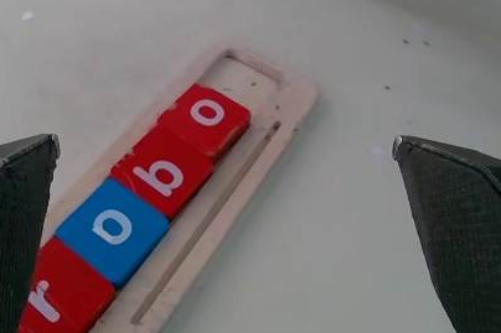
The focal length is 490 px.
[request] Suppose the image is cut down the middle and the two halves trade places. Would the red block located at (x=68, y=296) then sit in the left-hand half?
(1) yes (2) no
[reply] 2
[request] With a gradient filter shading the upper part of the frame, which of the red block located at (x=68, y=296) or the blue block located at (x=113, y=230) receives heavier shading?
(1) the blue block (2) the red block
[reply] 1
